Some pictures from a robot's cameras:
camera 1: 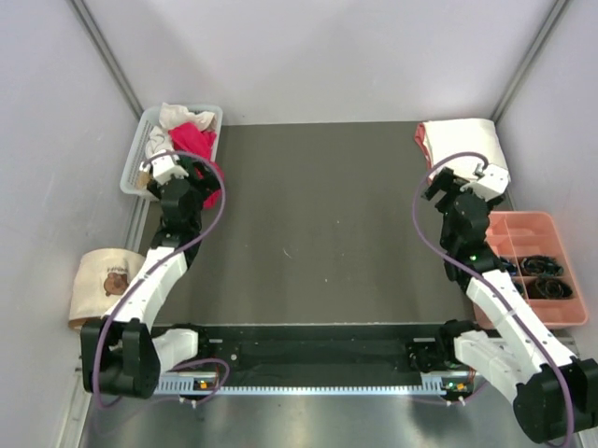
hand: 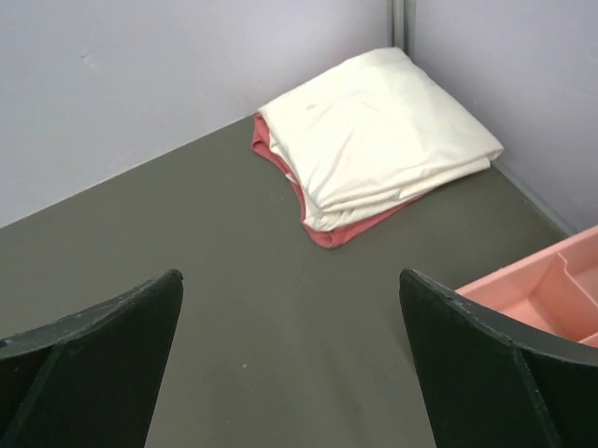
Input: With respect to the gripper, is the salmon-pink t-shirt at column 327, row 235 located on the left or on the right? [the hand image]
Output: Right
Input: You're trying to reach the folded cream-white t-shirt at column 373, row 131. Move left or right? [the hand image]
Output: Right
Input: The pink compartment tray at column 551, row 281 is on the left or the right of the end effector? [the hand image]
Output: Right
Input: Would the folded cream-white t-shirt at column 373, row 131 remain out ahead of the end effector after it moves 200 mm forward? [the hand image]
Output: Yes
